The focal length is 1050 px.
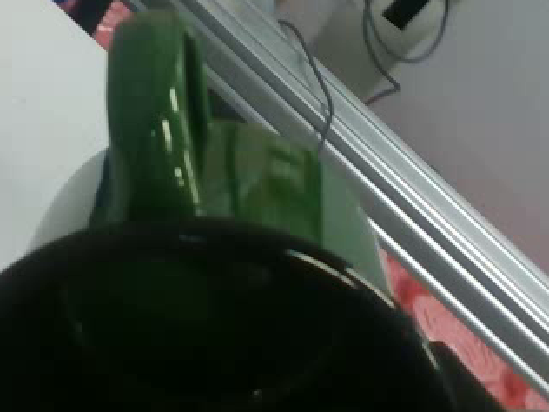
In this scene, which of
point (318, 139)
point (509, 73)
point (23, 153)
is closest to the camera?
point (23, 153)

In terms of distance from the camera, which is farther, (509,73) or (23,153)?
(509,73)

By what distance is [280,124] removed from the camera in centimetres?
90.5

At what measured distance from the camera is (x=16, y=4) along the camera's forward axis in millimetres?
699

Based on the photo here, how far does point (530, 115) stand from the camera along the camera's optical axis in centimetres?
105.4

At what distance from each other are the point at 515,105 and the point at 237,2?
321 mm

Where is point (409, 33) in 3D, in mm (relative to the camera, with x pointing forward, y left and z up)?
(1345, -171, 219)

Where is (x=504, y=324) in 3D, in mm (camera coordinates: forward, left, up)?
(914, -198, -102)

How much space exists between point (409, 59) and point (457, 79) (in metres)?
0.106

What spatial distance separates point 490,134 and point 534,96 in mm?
63

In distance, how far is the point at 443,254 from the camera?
35.55 inches

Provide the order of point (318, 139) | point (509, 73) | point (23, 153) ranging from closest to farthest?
point (23, 153) → point (318, 139) → point (509, 73)

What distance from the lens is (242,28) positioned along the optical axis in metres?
0.888

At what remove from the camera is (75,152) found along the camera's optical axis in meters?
0.658

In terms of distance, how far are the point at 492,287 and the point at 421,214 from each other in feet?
0.289

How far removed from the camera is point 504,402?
3.584 feet

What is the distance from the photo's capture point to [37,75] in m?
0.675

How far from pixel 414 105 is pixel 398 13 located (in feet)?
0.784

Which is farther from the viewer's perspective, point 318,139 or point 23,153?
point 318,139

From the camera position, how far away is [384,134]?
3.017 ft

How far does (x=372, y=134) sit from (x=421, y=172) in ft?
0.178

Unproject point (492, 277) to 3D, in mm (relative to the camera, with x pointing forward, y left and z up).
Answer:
(900, -185, -61)
